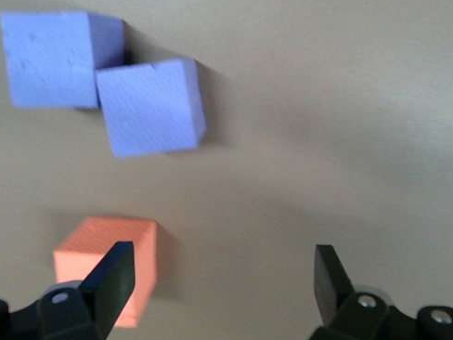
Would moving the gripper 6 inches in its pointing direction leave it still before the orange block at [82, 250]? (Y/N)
N
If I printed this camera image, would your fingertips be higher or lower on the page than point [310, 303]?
In the camera image, the fingertips appear higher than point [310, 303].
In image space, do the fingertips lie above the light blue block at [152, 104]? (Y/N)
N.
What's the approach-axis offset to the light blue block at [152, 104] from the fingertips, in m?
Approximately 0.082 metres.
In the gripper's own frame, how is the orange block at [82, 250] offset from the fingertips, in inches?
Move the gripper 4.5 inches to the left, 1.5 inches down and 4.1 inches forward.
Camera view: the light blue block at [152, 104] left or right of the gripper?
Left, I think.
